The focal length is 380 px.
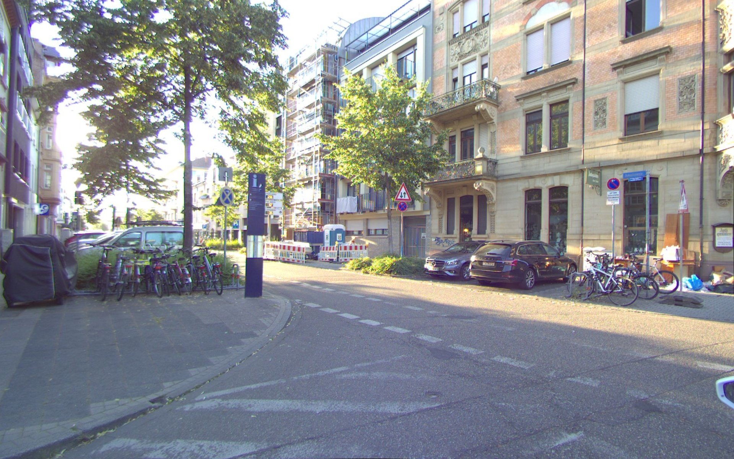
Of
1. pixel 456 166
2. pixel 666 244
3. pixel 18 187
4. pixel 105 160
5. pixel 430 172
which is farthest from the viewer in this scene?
pixel 18 187

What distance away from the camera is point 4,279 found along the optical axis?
645 cm

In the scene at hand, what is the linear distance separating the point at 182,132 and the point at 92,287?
5.84 m

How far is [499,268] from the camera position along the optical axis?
1144 centimetres

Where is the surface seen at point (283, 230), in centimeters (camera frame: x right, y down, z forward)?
(-905, -16, 3965)

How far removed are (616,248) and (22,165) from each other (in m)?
34.3

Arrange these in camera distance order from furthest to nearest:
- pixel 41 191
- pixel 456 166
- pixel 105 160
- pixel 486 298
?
1. pixel 41 191
2. pixel 456 166
3. pixel 105 160
4. pixel 486 298

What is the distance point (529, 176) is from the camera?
1802 cm

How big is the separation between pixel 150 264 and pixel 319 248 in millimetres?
16645

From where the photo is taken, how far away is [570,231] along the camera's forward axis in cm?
1653

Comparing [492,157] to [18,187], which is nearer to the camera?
[492,157]

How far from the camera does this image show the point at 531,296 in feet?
33.4

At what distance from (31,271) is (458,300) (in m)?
8.40

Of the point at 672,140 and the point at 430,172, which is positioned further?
the point at 430,172

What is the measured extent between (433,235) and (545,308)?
48.6 feet

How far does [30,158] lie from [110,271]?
29762 mm

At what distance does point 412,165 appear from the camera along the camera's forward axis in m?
16.8

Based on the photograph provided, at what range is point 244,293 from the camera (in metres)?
8.74

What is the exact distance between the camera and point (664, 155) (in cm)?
1375

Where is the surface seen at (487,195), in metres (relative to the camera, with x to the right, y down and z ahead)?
(6.11, -1.83, 19.58)

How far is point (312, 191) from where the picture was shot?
31.4 meters

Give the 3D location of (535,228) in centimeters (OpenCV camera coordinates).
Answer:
(846, -21, 1925)

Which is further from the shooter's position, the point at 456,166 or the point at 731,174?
the point at 456,166
